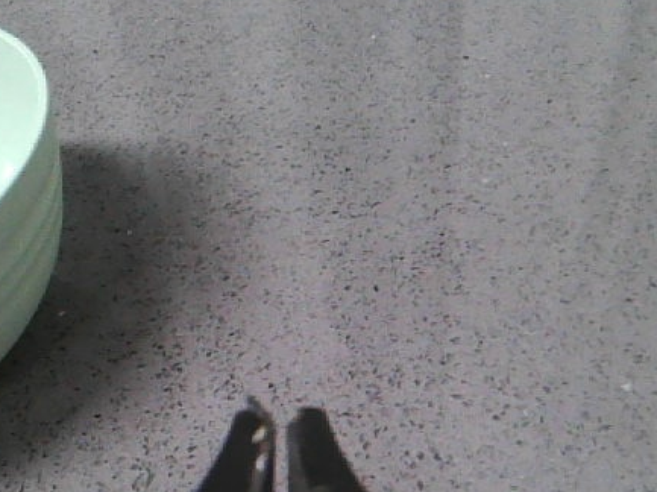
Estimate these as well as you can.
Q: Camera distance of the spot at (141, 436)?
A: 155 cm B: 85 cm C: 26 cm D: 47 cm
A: C: 26 cm
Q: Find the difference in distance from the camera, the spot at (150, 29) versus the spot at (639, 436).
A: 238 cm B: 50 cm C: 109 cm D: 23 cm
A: D: 23 cm
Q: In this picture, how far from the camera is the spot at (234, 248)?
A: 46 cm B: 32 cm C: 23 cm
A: B: 32 cm
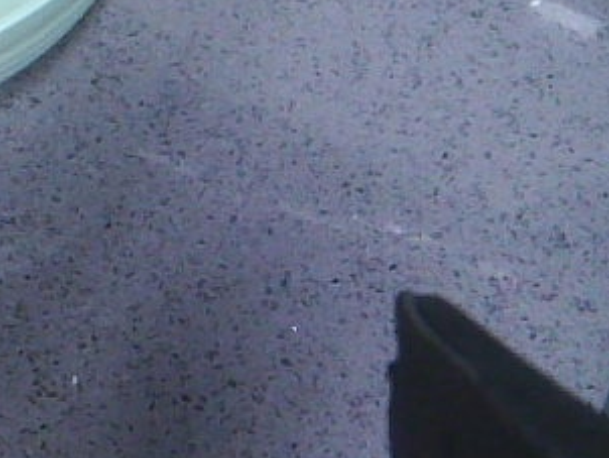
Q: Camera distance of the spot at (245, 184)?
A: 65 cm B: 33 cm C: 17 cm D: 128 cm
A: B: 33 cm
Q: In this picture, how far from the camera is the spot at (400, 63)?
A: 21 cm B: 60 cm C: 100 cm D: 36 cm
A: D: 36 cm
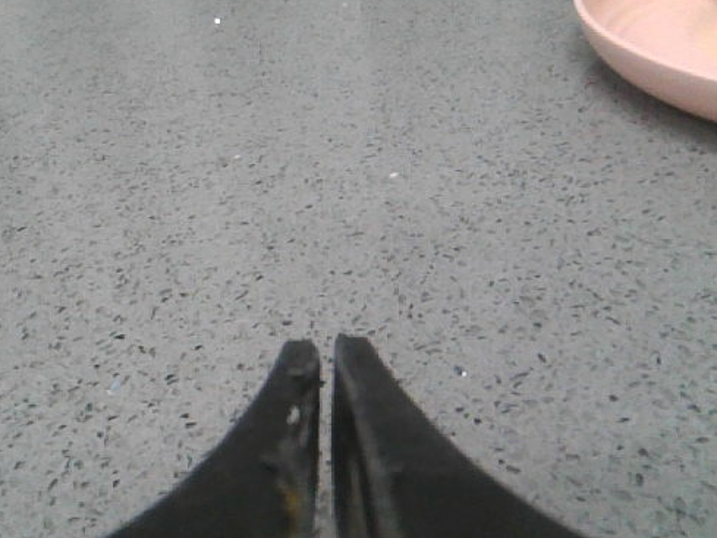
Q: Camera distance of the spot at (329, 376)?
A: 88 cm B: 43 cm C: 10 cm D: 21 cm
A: C: 10 cm
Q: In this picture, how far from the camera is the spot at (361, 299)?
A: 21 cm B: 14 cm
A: A: 21 cm
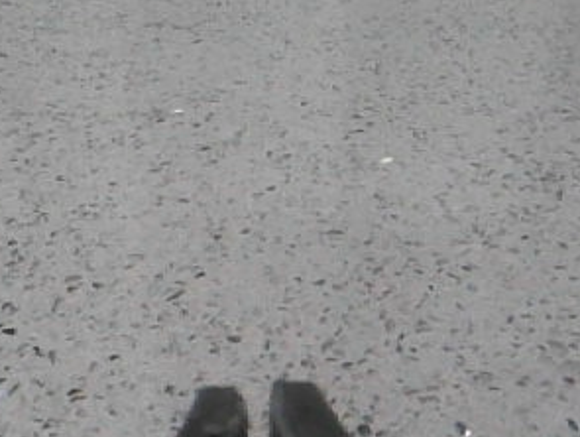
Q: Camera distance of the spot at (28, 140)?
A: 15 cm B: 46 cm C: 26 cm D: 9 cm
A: C: 26 cm
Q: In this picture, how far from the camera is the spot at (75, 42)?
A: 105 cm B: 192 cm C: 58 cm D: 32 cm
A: D: 32 cm
